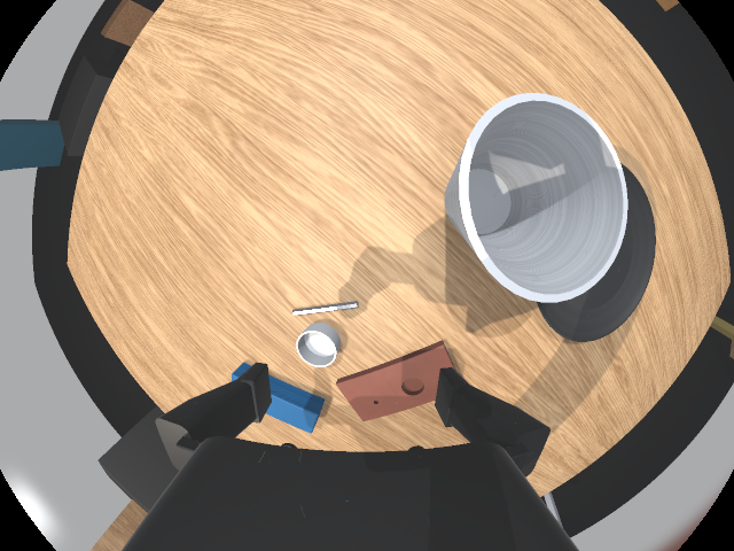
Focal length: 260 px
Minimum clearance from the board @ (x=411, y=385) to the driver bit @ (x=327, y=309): 5.4 cm
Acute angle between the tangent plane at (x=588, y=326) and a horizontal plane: 27°
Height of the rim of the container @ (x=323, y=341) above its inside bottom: 1.4 cm
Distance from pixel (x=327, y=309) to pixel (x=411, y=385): 9.6 cm
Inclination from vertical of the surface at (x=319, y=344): 90°
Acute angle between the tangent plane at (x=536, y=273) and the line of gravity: 6°
